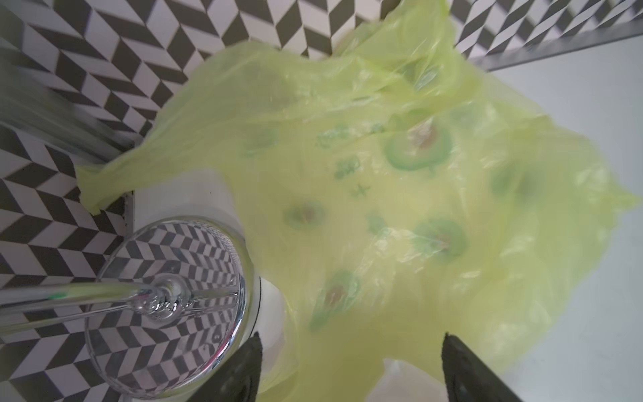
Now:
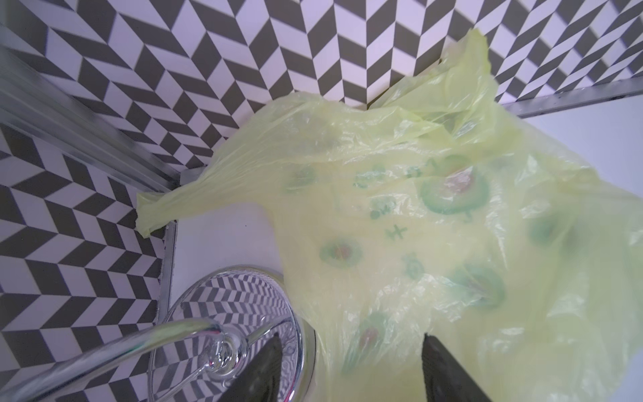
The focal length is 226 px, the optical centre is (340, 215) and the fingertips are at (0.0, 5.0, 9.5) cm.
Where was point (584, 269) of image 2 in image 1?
[536, 211]
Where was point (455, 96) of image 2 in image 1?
[413, 42]
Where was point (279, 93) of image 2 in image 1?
[229, 42]
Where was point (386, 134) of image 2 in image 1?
[344, 87]
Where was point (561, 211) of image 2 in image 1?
[517, 159]
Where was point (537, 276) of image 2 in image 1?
[494, 222]
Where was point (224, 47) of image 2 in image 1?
out of view
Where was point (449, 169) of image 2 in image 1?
[411, 122]
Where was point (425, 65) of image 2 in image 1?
[390, 8]
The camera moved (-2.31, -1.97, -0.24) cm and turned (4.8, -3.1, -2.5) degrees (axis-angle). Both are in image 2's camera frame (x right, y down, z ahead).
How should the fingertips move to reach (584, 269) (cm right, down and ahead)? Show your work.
Same point in image 1: (536, 211)
Lens distortion: small, but non-square pixels can throw off triangulation
Depth by eye ~ 18.7 cm
Right of the camera ~ 20.3 cm
Down from the camera ~ 4.1 cm
Offset = (right, down, depth) - fingertips = (20.3, 4.1, 18.7) - (0.0, 5.0, 9.5) = (20.3, -0.9, 9.2) cm
Would closing now pinch that exact spot? no
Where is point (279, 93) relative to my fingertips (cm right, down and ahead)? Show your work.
Same point in image 1: (229, 42)
Lens distortion: small
Corrected for the turn = (229, 42) rotated by (-4.8, 3.1, 2.5) degrees = (256, 70)
Shift in x = 256 - 279 = -23 px
Pixels from centre = 256 - 340 = -84 px
Depth = (focal length * move right - pixels from centre * move ahead) / shift = (226 * (-2.31) - (-84) * (-0.24)) / (-23) = (-522.06 - 20.16) / (-23) = -542.22 / (-23) = 23.6 cm
Right of the camera ~ -6.4 cm
Down from the camera ~ -12.0 cm
Offset = (right, down, depth) - fingertips = (-6.4, -12.0, 23.6) - (0.0, 5.0, 9.5) = (-6.4, -17.0, 14.1) cm
Would closing now pinch that exact spot? no
